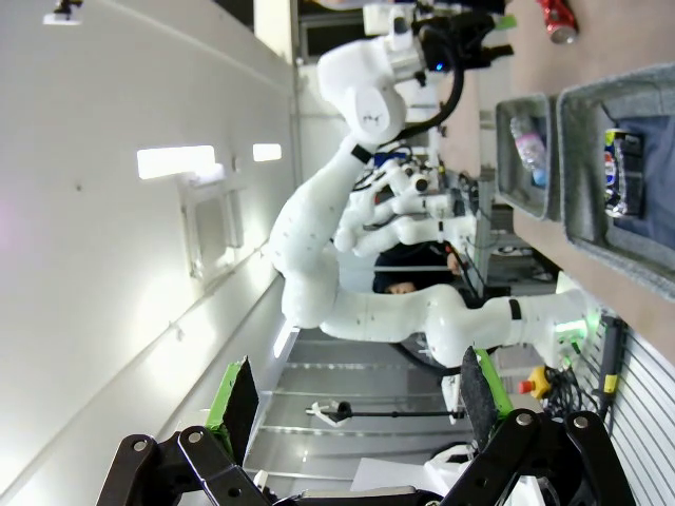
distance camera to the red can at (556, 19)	47cm.
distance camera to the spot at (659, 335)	35cm.
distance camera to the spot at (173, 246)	250cm.
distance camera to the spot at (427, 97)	523cm.
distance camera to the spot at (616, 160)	38cm.
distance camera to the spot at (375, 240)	189cm.
